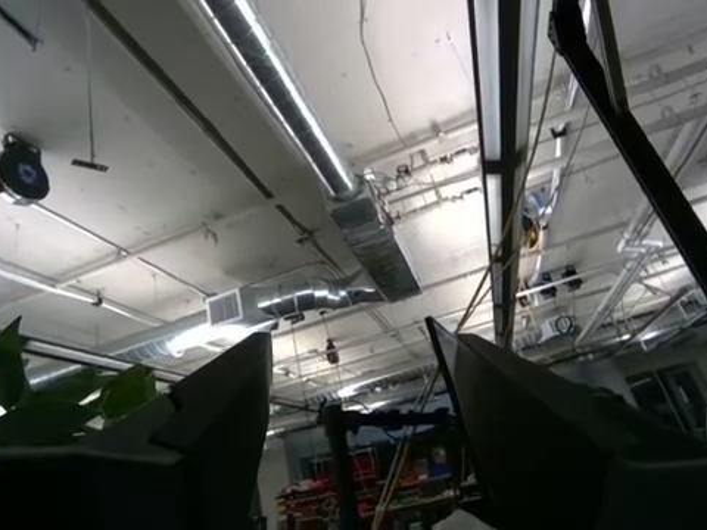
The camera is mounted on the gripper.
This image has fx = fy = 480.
- What is the direct line distance between the point at [100, 156] and the point at [581, 309], in meters? Answer in JSON.
- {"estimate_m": 5.10}
- How much extra distance from the camera does the point at [564, 283] have compared with the point at [258, 187], in meters? Answer in JSON.
- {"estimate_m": 2.05}
- what is distance between the point at [371, 175] and the point at [564, 283]
(in meters) Answer in JSON.
- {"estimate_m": 2.93}
- Tell me the distance from the viewpoint to the point at [541, 296]. (in meters) Answer in JSON.
- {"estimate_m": 5.12}
- What's the camera's distance to the point at [545, 78], in meters? Answer in JSON.
- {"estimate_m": 2.57}
- Looking at this photo, what's the depth of the point at [581, 309], in meters? Answer in JSON.
- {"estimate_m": 5.54}
- What distance is the point at [100, 156] from the camera at, in meters? Answer in JSON.
- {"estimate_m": 2.45}
